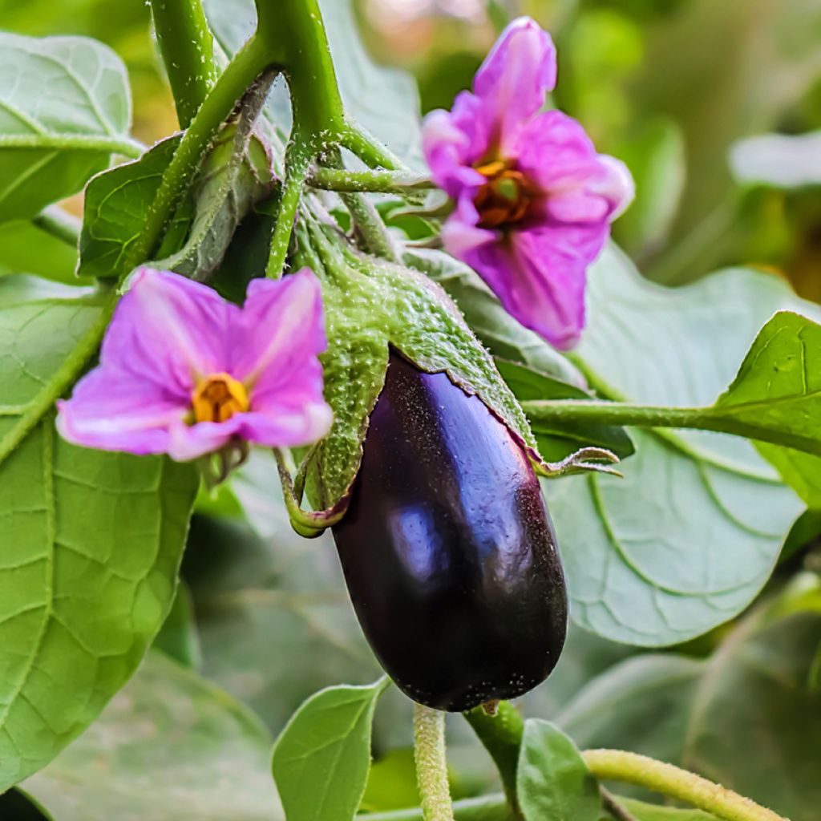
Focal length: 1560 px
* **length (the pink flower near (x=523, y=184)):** 49 millimeters
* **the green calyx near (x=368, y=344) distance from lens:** 246 millimeters
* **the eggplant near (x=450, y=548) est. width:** 32 millimeters
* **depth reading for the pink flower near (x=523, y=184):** 242 millimeters
